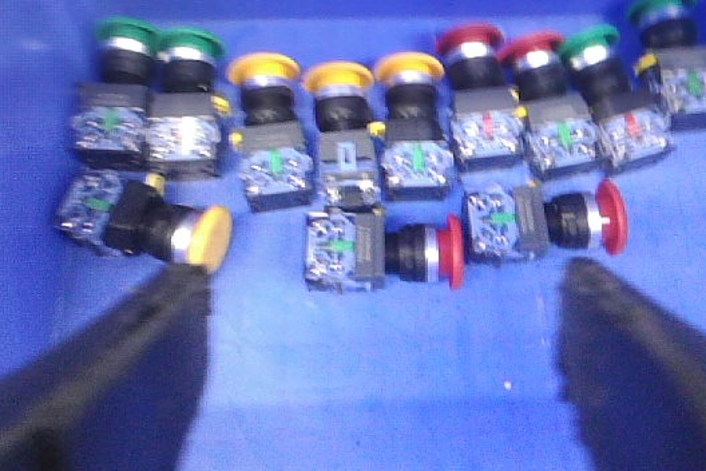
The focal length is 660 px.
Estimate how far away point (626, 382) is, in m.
0.090
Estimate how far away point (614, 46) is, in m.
0.367
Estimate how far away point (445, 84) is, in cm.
36.9
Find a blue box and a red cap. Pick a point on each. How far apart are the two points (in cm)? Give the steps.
Blue box: pixel (405, 392), depth ≈ 31.5 cm
Red cap: pixel (479, 31), depth ≈ 35.7 cm
Gap in the image plane ≈ 18.5 cm
Depth gap = 35.7 - 31.5 = 4.2 cm
Straight-line distance = √(gap in the image plane² + depth gap²) = √(18.5² + 4.2²) = 19.0 cm
